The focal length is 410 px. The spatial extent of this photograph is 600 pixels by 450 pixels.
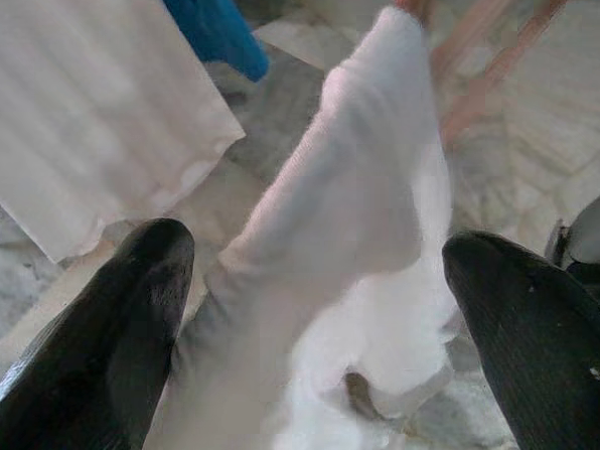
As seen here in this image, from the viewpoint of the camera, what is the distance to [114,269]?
0.072 metres

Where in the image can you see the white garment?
(342, 214)

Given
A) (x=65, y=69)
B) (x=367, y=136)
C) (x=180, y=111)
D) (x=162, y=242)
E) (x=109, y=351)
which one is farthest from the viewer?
(x=180, y=111)

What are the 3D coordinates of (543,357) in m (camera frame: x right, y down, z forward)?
(0.040, 0.022, 0.066)

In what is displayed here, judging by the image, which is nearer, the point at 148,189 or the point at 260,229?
the point at 260,229

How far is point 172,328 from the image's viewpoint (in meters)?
0.087

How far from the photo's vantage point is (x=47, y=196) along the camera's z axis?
666mm

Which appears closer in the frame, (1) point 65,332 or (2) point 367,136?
(1) point 65,332

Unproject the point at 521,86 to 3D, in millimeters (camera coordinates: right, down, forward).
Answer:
(488, -306, 888)

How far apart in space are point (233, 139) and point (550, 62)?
72.4cm

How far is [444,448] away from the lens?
2.013 feet

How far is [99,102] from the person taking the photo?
2.100 ft

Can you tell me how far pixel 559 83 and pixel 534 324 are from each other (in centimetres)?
102.0

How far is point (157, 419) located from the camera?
0.073m

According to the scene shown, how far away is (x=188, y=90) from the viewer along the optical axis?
740 mm

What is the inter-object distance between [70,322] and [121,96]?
2.259ft

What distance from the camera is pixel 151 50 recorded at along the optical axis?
645 millimetres

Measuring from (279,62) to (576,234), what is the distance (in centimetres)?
79.5
